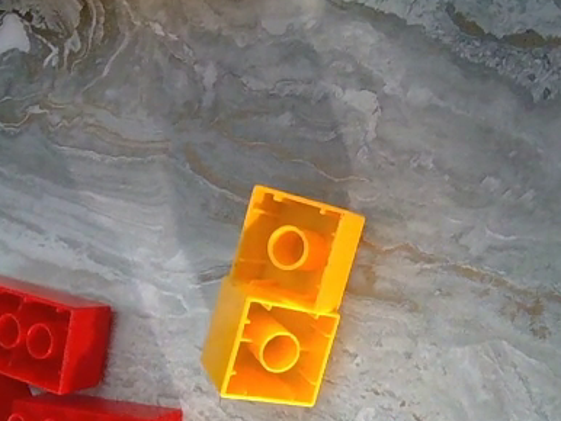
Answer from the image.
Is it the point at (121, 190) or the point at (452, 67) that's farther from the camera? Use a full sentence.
Comparing how far the point at (121, 190) and the point at (452, 67) are from the camera, the farther is the point at (121, 190).
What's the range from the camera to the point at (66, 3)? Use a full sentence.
The estimated depth of the point at (66, 3) from the camera is 25.3 cm.
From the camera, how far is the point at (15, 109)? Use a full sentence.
From where the picture was taken, the point at (15, 109) is about 26.0 cm away.
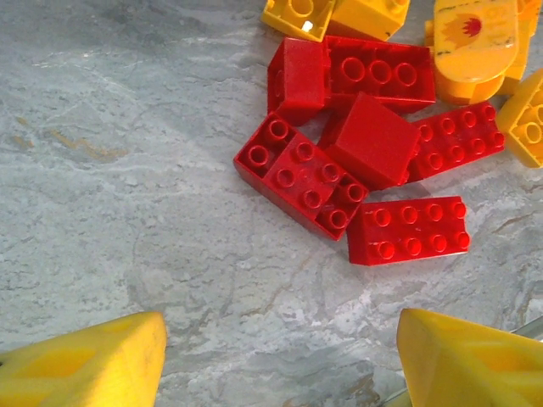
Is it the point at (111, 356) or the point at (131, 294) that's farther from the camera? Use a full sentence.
Comparing how far the point at (111, 356) and the point at (131, 294) are from the camera, the farther is the point at (131, 294).
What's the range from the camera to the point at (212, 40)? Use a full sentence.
The estimated depth of the point at (212, 40) from the camera is 17.3 cm.
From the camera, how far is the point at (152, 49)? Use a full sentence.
From where the picture was taken, the point at (152, 49) is about 16.4 cm away.
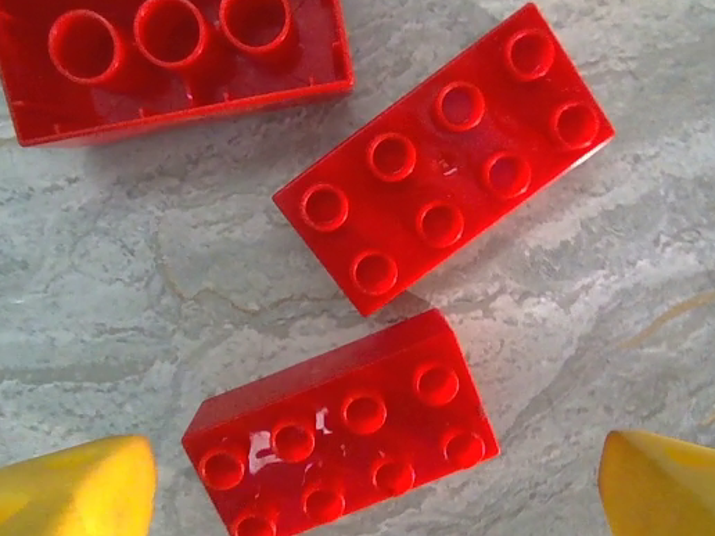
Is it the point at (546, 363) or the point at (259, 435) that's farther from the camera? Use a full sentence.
Comparing how far the point at (546, 363) and the point at (259, 435) are from the camera, the farther is the point at (546, 363).
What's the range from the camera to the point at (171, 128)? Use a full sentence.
The estimated depth of the point at (171, 128) from the camera is 11.8 cm.
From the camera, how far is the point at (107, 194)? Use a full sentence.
From where the picture was taken, the point at (107, 194) is about 12.6 cm away.
